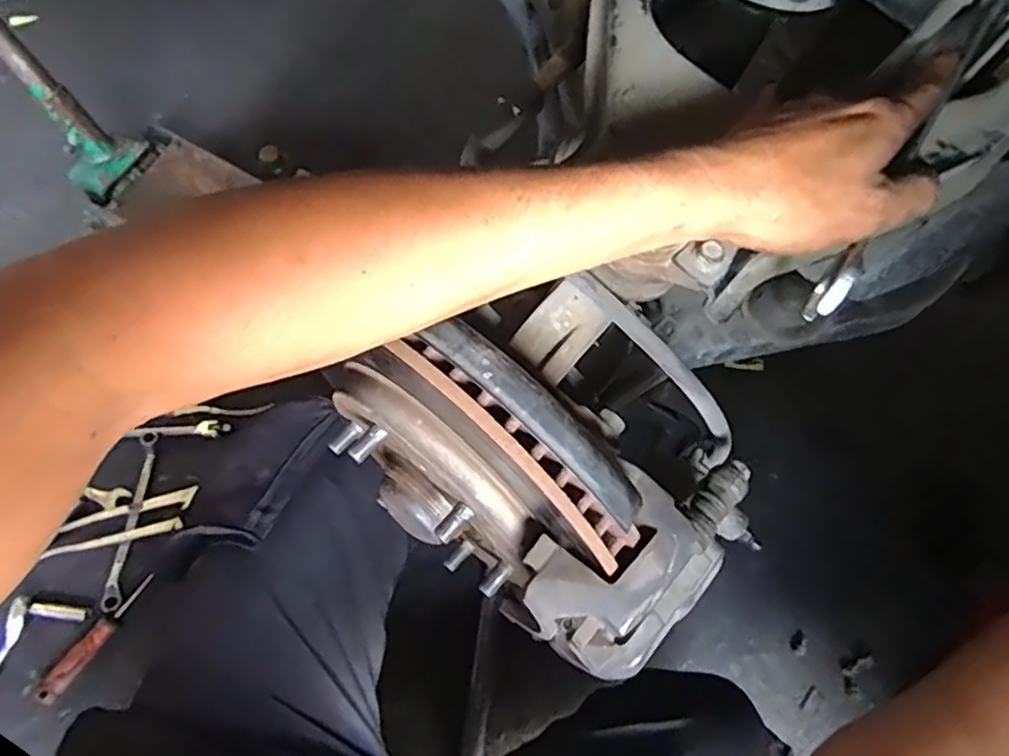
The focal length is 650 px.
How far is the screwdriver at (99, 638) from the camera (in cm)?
77.8
